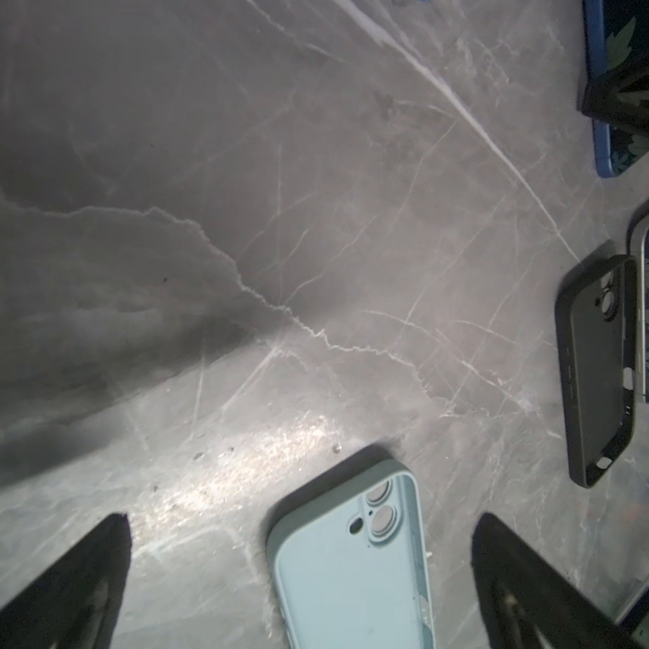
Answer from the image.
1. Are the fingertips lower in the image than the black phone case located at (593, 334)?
yes
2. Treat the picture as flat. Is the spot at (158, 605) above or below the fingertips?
below
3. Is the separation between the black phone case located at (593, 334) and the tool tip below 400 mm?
yes
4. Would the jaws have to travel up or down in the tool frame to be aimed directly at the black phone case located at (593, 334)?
down
